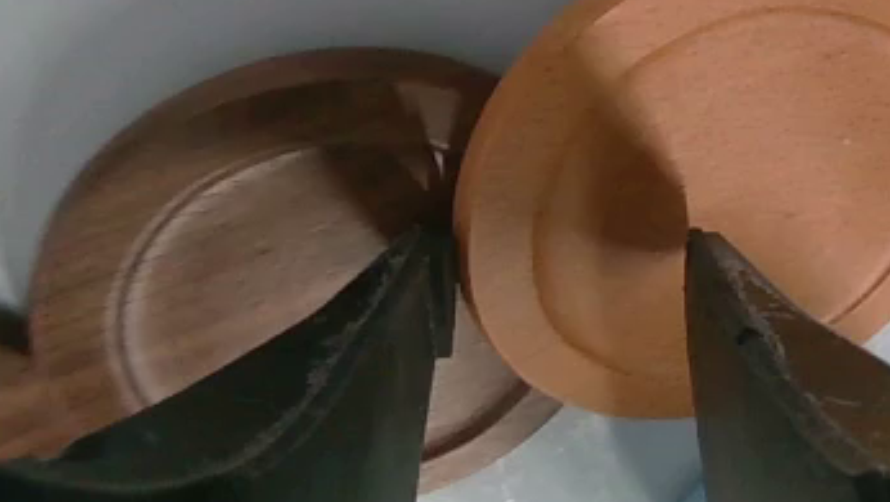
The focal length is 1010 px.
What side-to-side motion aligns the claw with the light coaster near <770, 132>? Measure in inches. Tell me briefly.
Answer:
From here, 1.3in right.
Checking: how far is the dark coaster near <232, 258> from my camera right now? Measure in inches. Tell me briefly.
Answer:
Roughly 5.8in.
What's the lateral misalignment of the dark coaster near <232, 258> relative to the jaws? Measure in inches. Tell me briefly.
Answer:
1.9in left or so.
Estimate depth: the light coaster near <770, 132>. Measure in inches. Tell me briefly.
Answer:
About 6.1in from the camera.
